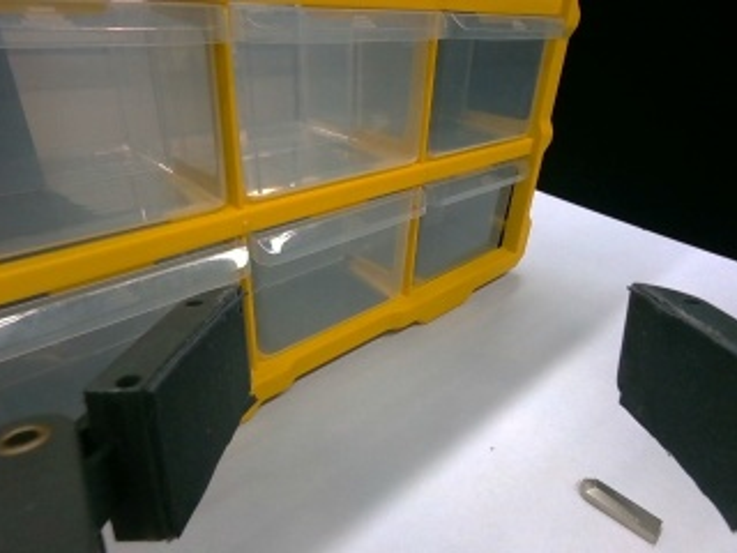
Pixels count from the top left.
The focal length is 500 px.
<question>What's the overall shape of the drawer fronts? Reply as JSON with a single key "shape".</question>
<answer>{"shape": "rectangular"}</answer>
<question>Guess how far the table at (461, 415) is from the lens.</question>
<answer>0.288 meters</answer>
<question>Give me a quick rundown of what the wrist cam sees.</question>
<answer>A yellow-framed organizer with clear drawers stands on a white surface, filling the left and middle of the view. Black gripper jaws show at the left and right, and a small silver metal piece lies on the surface at the lower right. The background at the upper right is black.</answer>
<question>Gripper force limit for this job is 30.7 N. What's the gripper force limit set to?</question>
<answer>30.7 N</answer>
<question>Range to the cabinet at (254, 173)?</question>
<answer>0.233 meters</answer>
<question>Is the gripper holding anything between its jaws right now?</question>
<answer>No, nothing is clamped between the jaws.</answer>
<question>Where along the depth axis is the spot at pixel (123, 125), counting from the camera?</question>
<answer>0.190 meters</answer>
